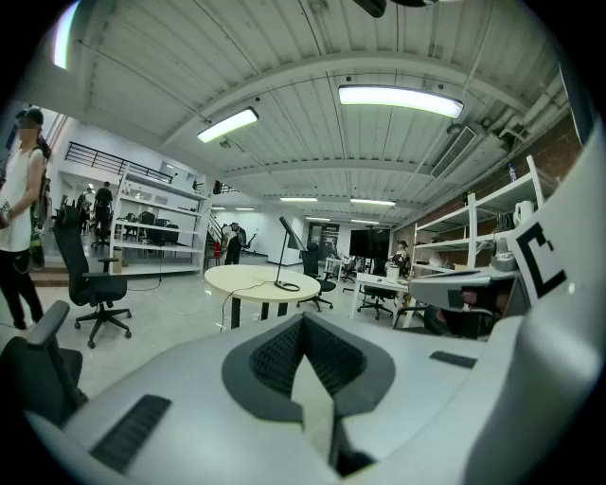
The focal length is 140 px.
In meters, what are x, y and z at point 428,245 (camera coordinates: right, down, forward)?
(2.545, 0.058, 2.399)

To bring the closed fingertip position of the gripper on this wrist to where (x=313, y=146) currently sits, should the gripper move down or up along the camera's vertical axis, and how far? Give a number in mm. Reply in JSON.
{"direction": "up", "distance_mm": 1921}

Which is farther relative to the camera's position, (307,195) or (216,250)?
(307,195)

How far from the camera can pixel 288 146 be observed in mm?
2549

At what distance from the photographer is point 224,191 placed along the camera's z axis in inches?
241.08

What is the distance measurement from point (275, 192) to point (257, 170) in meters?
2.016

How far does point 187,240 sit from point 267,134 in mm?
5518

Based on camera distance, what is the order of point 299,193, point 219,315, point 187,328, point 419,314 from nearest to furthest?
point 187,328, point 219,315, point 419,314, point 299,193

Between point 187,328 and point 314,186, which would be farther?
point 314,186

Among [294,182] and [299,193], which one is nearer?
[294,182]

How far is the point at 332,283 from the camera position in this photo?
2.724 m

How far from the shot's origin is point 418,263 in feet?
9.367

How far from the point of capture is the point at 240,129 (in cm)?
206.8

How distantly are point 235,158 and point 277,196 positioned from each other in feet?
8.460

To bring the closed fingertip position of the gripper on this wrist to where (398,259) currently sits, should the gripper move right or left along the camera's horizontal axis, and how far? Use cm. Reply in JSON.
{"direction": "right", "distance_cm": 176.7}

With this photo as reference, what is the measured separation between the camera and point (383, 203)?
11.783 feet

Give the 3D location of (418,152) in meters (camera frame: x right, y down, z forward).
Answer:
(2.035, -1.615, 1.881)

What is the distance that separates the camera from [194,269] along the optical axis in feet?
9.728

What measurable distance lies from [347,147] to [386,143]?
700 millimetres

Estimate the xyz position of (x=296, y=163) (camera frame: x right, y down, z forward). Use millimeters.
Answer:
(-167, -1839, 3058)

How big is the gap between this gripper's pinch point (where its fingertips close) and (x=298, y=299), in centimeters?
85.1

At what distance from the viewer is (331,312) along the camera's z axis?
2.495 metres

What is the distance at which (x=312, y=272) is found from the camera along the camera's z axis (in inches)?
108.98

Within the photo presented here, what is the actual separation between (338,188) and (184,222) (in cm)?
606.5

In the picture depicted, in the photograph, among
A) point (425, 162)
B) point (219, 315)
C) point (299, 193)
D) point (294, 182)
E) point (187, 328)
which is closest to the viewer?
point (187, 328)

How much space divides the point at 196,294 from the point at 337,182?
429.3cm

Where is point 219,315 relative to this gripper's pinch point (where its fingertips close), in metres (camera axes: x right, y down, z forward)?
(-1.221, 0.992, 1.639)
